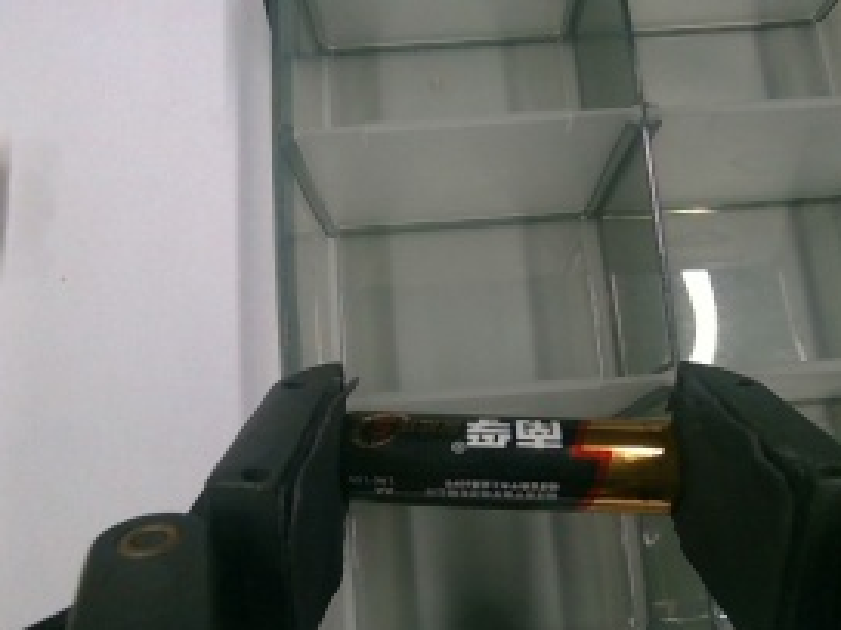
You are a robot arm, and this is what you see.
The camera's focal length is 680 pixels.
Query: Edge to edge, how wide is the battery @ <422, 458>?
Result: 1.1 cm wide.
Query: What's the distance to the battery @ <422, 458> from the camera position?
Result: Approximately 8.4 cm.
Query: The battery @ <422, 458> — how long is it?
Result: I'd say 4.2 cm.
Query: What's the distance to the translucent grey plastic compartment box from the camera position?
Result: Roughly 14.3 cm from the viewpoint.
